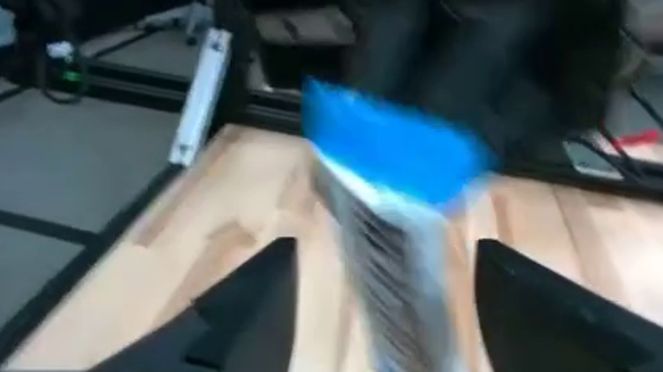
> depth from camera for the spot at (383, 356)
11.4 centimetres
> Now find how far the spot at (414, 239) is from the spot at (527, 11).
6.2 centimetres
> How much distance lies between the spot at (439, 204) and the spot at (272, 182), point to point?
42.4 centimetres
> Which is closest to the camera between the spot at (16, 69) and the spot at (414, 239)?
The spot at (414, 239)
> The spot at (449, 18) is less than 7 centimetres from camera, true? Reply YES or NO.
NO
